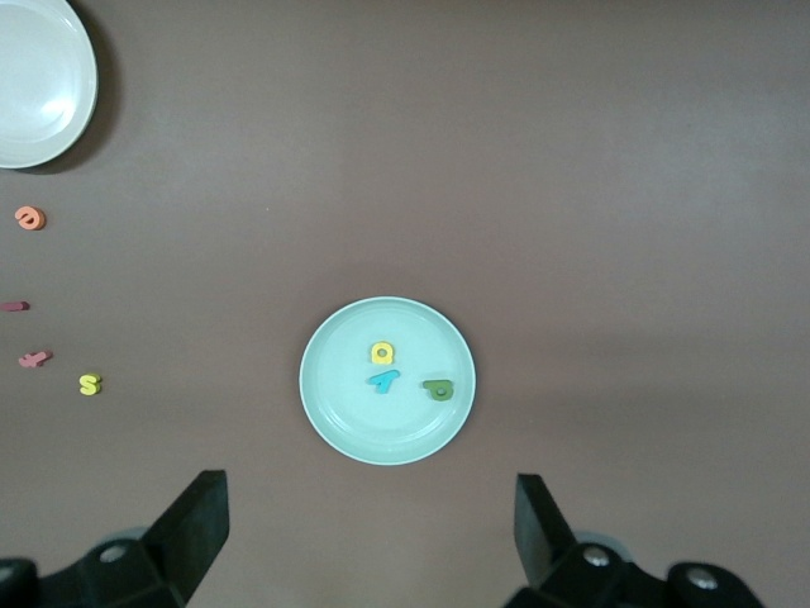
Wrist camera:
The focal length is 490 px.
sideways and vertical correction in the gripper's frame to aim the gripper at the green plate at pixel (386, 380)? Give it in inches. 0.4 inches left and 2.9 inches down.
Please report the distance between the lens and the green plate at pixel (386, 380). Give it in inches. Roughly 22.4 inches.
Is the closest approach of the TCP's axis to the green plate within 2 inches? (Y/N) N.
